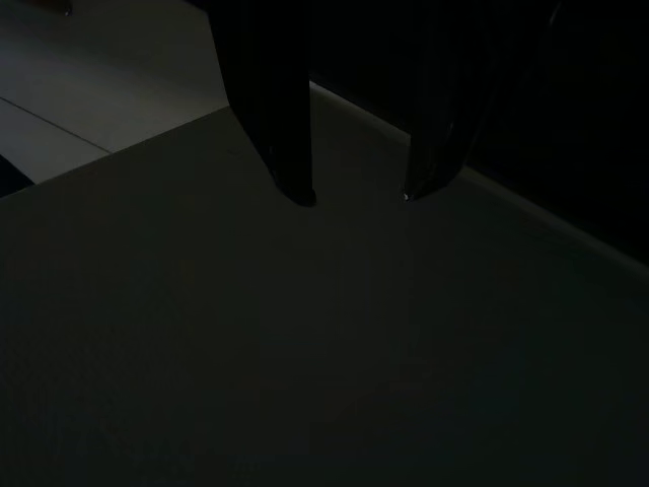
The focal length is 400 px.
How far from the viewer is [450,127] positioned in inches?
3.12

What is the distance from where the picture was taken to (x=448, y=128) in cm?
8.0
